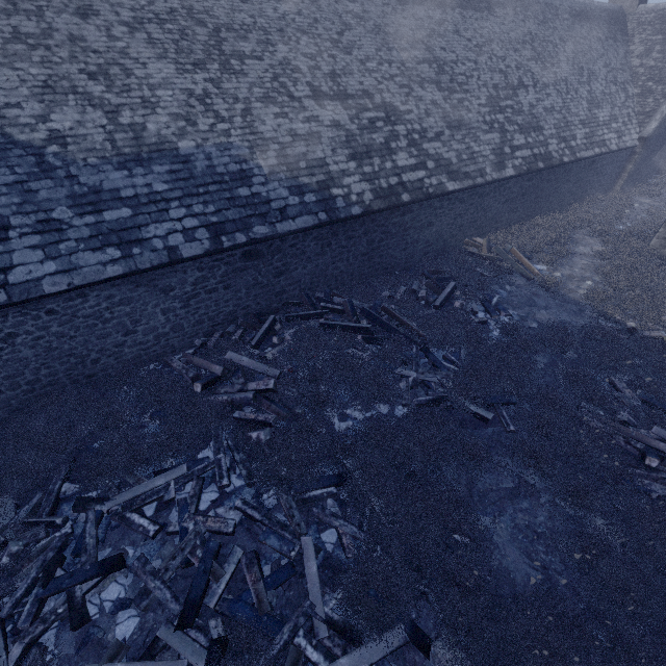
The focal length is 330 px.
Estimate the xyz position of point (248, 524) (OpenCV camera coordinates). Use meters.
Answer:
(-1.51, 3.42, 5.94)

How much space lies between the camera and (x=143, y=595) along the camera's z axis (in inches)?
197

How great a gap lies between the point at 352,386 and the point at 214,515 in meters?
4.01

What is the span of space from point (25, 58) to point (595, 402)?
14.8 meters

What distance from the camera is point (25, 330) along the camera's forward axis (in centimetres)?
685

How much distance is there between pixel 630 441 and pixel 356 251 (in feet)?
27.3

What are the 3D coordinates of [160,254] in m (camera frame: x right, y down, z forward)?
(-3.88, -1.77, 7.50)

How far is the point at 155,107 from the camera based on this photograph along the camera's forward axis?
8.11 meters

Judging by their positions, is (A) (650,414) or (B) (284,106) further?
(B) (284,106)

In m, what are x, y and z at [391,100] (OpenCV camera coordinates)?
(2.04, -8.08, 11.57)

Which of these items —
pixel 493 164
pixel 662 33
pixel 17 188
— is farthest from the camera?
pixel 662 33

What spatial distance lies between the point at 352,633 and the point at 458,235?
43.3 feet

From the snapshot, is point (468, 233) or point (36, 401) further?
point (468, 233)

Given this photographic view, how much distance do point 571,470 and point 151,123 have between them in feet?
39.2

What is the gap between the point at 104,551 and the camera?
5.59m

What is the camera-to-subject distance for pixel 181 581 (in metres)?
5.29

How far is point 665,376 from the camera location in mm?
8422

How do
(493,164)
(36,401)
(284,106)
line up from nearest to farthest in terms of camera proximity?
1. (36,401)
2. (284,106)
3. (493,164)

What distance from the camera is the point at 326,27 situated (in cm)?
1116

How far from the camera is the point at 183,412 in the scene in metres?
7.43

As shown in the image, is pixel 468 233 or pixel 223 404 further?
pixel 468 233

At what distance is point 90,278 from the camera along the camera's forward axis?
6.86 metres

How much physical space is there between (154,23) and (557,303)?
14.4 m
